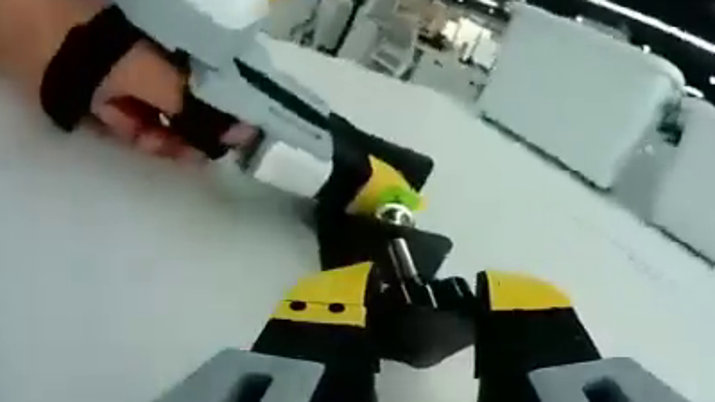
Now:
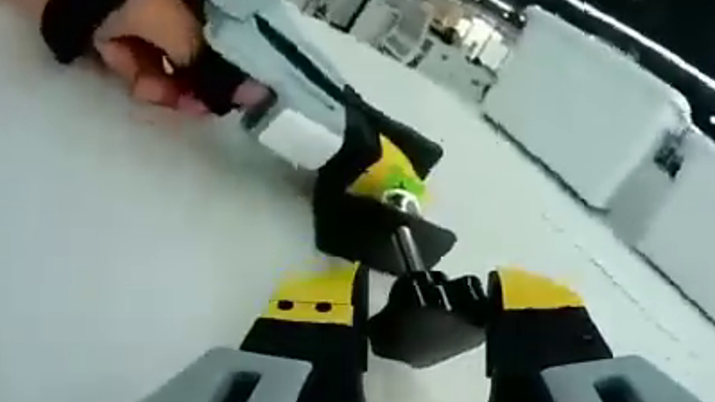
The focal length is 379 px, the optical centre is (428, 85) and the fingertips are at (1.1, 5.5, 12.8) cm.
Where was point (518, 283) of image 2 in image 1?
[506, 284]
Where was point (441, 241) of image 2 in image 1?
[437, 247]
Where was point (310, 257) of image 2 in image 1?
[315, 275]
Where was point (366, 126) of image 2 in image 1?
[353, 150]
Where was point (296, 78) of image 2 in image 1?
[281, 114]
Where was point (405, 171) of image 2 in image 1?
[400, 185]
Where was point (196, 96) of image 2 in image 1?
[190, 143]
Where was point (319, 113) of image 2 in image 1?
[307, 144]
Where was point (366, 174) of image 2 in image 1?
[361, 194]
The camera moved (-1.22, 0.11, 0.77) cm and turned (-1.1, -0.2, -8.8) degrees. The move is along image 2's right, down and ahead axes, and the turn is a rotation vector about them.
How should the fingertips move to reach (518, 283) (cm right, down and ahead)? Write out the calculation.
In image 1: (506, 284)
Lens distortion: too large to triangulate
Depth ≈ 8.9 cm
Right of the camera ≈ 2.4 cm
Down from the camera ≈ 5.3 cm
From the fingertips = (right, down, depth) - fingertips = (2.4, 5.3, 8.9) - (1.1, 5.5, 12.8) = (1.3, -0.2, -3.9) cm
Between the fingers? maybe
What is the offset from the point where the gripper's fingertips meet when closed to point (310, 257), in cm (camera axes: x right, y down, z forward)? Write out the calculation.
In image 1: (315, 275)
Lens distortion: too large to triangulate
Depth ≈ 13.4 cm
Right of the camera ≈ -4.7 cm
Down from the camera ≈ 6.8 cm
From the fingertips = (right, down, depth) - fingertips = (-4.7, 6.8, 13.4) - (1.1, 5.5, 12.8) = (-5.8, 1.3, 0.6) cm
Between the fingers? no
